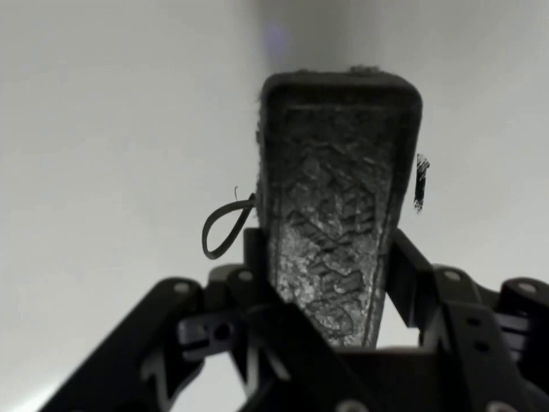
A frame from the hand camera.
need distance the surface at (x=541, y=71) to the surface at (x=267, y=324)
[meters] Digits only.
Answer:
0.198
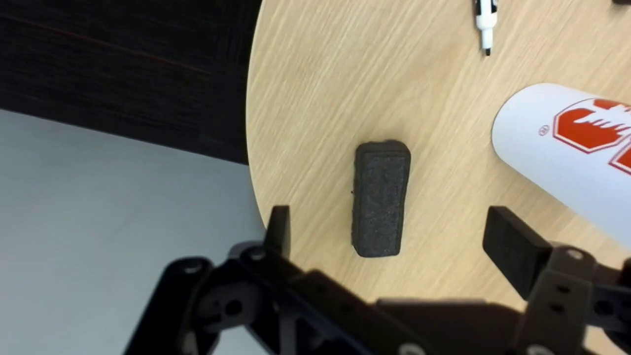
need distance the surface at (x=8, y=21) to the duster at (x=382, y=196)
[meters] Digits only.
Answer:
1.088
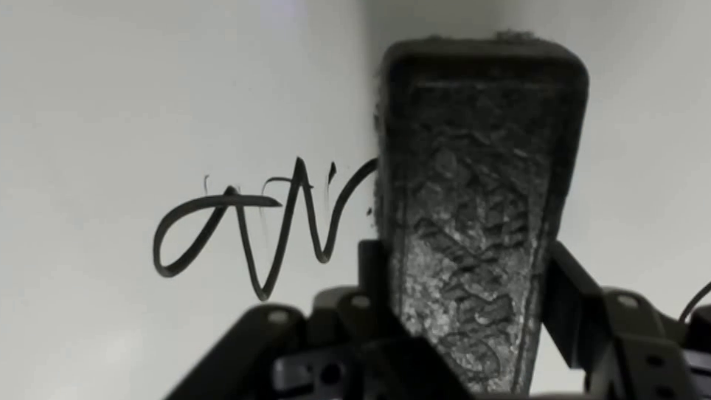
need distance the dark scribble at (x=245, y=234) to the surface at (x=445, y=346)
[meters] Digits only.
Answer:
0.112
